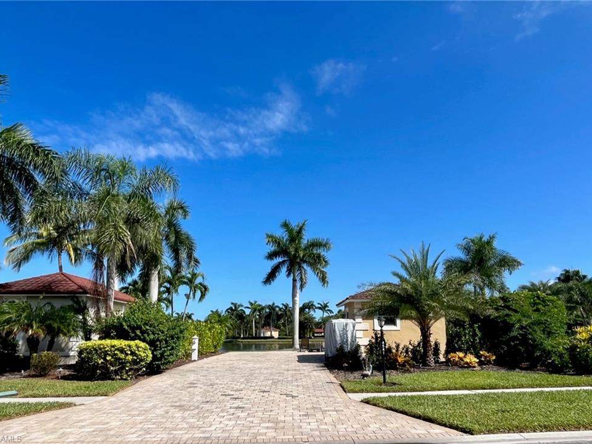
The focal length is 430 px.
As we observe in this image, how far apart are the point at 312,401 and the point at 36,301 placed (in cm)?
1466

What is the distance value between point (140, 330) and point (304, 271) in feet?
64.9

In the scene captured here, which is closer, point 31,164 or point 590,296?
point 31,164

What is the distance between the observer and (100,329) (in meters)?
15.4

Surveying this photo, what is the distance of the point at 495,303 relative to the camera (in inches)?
717

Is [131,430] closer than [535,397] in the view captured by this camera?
Yes

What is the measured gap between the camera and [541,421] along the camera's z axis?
7570 millimetres

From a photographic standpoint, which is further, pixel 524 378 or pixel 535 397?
pixel 524 378

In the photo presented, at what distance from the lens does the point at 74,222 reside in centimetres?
1722

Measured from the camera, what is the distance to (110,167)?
729 inches

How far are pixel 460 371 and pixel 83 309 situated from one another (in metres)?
14.7

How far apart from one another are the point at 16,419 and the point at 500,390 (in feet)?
37.4

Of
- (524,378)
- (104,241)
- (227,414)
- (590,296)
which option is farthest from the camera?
(590,296)

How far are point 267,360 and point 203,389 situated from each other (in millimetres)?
11148

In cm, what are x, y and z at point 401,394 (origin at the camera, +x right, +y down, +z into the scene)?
(267, 438, 1083)

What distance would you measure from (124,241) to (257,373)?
7.41 metres

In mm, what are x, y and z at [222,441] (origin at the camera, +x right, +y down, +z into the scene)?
(-1181, 3509, 6771)

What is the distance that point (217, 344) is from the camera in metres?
30.1

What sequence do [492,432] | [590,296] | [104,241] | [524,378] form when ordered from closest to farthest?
[492,432] < [524,378] < [104,241] < [590,296]

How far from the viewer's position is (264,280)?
34.1 metres

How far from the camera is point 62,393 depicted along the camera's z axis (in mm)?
10968

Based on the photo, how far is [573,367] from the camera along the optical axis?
14846 millimetres

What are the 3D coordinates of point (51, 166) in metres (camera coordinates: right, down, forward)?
(-7.98, -1.80, 13.81)
